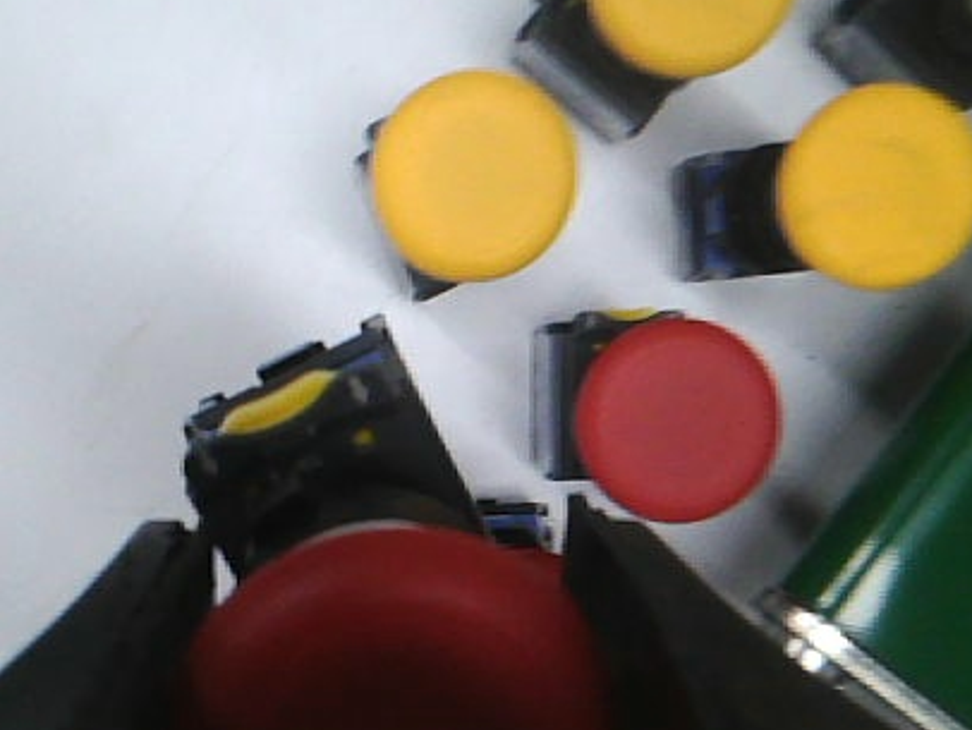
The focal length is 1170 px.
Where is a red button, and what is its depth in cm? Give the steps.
Pixel: (676, 429)
Edge pixels: (575, 420), (779, 420)
Span in the image = 779 - 575 = 204 px
Actual span ≈ 3.7 cm
Depth = focal length × actual span / span in the image = 1170 × 3.7 / 204 = 21.2 cm
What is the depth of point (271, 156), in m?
0.286
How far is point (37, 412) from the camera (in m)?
0.284
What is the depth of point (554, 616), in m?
0.101
